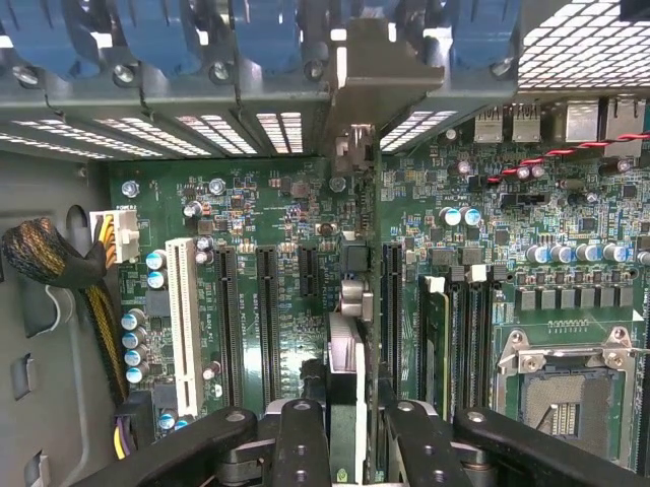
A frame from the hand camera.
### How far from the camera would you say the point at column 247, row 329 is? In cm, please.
20.3 cm

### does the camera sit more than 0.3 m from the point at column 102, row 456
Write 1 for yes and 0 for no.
0

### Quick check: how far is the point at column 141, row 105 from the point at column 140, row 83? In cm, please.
0.4 cm

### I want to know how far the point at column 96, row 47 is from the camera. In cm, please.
8.0 cm

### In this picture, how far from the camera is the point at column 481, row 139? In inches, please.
7.2 in

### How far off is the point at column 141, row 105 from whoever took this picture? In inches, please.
3.4 in

